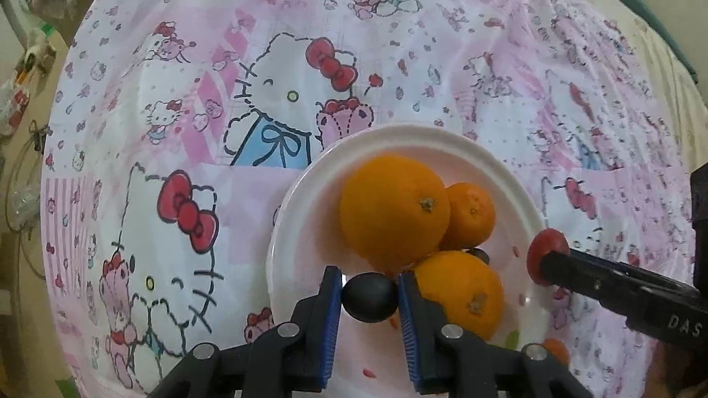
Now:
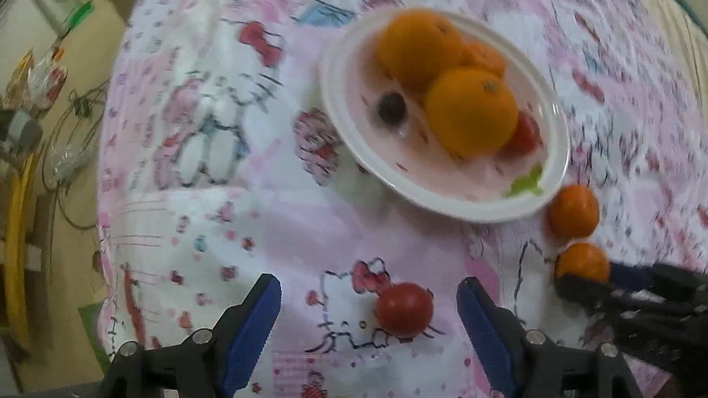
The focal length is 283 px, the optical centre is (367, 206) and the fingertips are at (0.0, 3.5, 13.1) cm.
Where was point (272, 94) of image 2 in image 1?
[212, 299]
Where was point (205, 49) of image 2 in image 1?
[125, 209]
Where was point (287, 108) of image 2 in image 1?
[233, 312]
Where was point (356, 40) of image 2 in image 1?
[309, 198]
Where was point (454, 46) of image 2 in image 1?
[439, 225]
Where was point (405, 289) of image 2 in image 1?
out of view
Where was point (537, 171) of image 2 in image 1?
[513, 340]
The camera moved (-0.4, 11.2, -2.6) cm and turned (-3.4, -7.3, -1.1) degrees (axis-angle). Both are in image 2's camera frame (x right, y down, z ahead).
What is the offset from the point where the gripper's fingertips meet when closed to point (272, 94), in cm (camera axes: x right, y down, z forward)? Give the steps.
Match in image 1: (212, 299)
Lens distortion: too large to triangulate
Estimated depth ~ 16.6 cm
Right of the camera ~ -6.2 cm
Down from the camera ~ -7.3 cm
From the fingertips = (right, down, depth) - fingertips = (-6.2, -7.3, 16.6) - (0.0, 3.5, 13.1) = (-6.2, -10.8, 3.5) cm
Would the fingertips close on that exact spot? no
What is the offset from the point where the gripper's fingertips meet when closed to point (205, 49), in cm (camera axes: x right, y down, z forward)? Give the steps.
Match in image 1: (125, 209)
Lens distortion: too large to triangulate
Estimated depth ~ 16.5 cm
Right of the camera ~ -12.4 cm
Down from the camera ~ -12.0 cm
From the fingertips = (right, down, depth) - fingertips = (-12.4, -12.0, 16.5) - (0.0, 3.5, 13.1) = (-12.4, -15.5, 3.4) cm
Would the fingertips close on that exact spot? no
